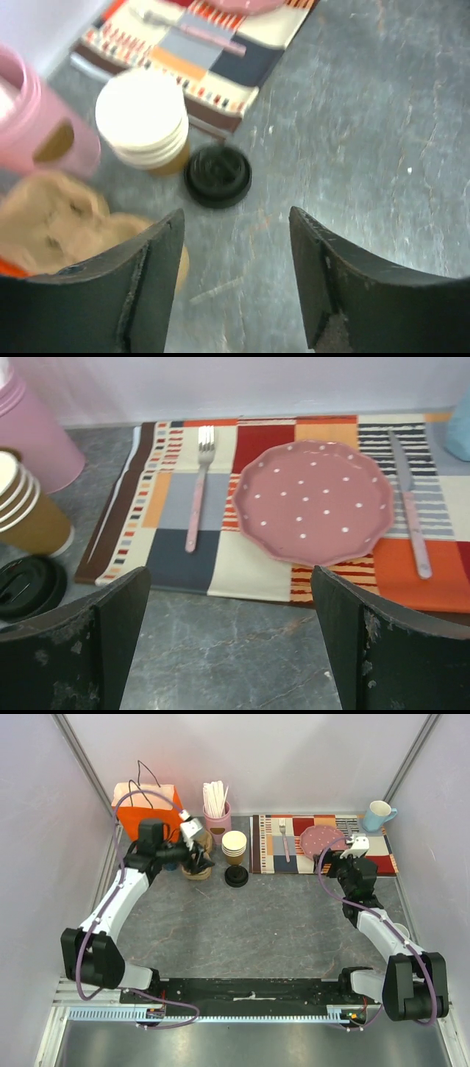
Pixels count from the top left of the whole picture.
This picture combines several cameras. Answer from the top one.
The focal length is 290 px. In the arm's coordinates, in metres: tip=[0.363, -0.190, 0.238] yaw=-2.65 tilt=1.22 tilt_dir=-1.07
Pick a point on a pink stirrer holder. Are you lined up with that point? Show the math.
Pink stirrer holder: pixel (29, 125)
Where the gripper would land, going straight down: (245, 253)
Offset right in the picture: about -0.207 m
Offset up in the picture: about 0.110 m
Picture right, in the arm's axes = (cos(yaw), sin(yaw)) = (cos(-2.65), sin(-2.65)) = (-0.882, -0.472)
Picture up, in the arm's axes = (-sin(yaw), cos(yaw)) = (0.472, -0.882)
Move = offset right * picture right + offset up * picture up = -0.207 * (-0.882, -0.472) + 0.110 * (0.472, -0.882) = (0.234, 0.001) m
Target = tip + move = (0.363, -0.190) + (0.234, 0.001) = (0.597, -0.189) m
Length of the move = sqrt(0.234^2 + 0.001^2) = 0.234 m
Lined up (within 0.02 m)? 0.234 >= 0.02, so no
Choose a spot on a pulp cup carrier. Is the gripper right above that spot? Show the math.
Pulp cup carrier: pixel (51, 213)
Where the gripper would land, going straight down: (245, 253)
Offset right in the picture: about -0.237 m
Offset up in the picture: about 0.044 m
Picture right, in the arm's axes = (cos(yaw), sin(yaw)) = (cos(-2.65), sin(-2.65)) = (-0.882, -0.472)
Picture up, in the arm's axes = (-sin(yaw), cos(yaw)) = (0.472, -0.882)
Move = offset right * picture right + offset up * picture up = -0.237 * (-0.882, -0.472) + 0.044 * (0.472, -0.882) = (0.230, 0.073) m
Target = tip + move = (0.363, -0.190) + (0.230, 0.073) = (0.593, -0.117) m
Length of the move = sqrt(0.230^2 + 0.073^2) = 0.241 m
Lined up (within 0.02 m)? 0.241 >= 0.02, so no
